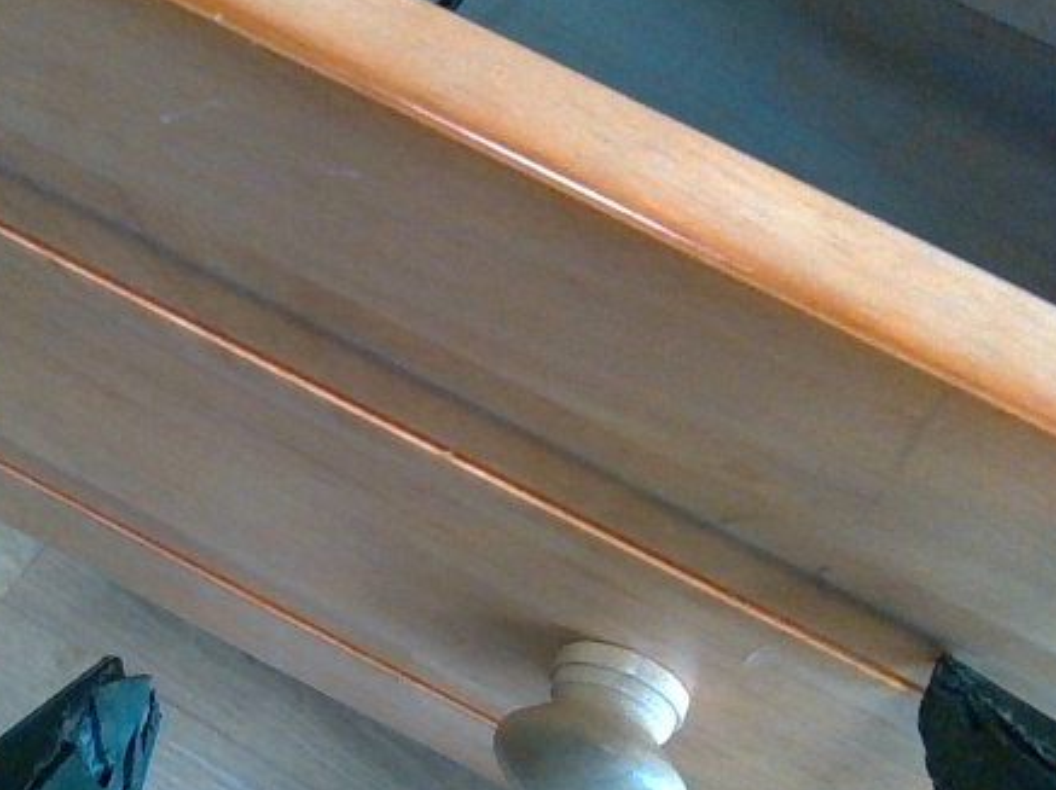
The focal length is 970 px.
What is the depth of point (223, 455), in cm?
12.5
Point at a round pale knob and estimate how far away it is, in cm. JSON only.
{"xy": [583, 754], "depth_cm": 11.0}
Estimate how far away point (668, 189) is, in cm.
6.7
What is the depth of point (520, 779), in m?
0.120
